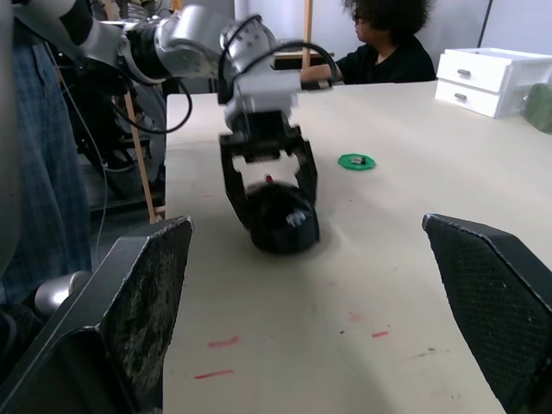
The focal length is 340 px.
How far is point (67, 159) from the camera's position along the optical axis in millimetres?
800

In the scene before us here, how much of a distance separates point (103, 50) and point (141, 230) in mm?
380

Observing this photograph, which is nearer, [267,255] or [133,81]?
[267,255]

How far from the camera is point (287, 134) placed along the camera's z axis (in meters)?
0.30

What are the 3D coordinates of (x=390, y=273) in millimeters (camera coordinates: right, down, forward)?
(90, 56, 268)

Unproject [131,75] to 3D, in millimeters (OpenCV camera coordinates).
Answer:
(-166, -146, 388)

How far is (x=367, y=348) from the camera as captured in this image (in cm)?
21.0

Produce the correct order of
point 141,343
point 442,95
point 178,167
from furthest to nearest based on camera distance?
point 442,95 > point 178,167 > point 141,343

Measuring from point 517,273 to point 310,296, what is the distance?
0.633 feet

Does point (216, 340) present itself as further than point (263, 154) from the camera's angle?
No

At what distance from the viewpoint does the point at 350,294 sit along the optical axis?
0.25 m

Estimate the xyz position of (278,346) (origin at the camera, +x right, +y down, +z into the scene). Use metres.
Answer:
(0.001, 0.089, 0.212)

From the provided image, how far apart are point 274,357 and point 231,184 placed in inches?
5.77

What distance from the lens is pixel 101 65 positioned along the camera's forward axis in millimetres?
378

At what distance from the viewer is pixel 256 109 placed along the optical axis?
274 mm

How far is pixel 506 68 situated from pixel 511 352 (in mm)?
745

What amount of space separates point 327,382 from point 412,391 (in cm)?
4.7

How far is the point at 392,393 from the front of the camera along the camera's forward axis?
0.605 feet

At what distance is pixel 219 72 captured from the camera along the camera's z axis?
12.32 inches

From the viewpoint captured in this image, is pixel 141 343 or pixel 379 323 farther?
pixel 379 323

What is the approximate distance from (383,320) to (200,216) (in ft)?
0.67

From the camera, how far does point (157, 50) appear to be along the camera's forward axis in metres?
0.35

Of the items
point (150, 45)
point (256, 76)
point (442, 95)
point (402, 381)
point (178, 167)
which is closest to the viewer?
point (402, 381)
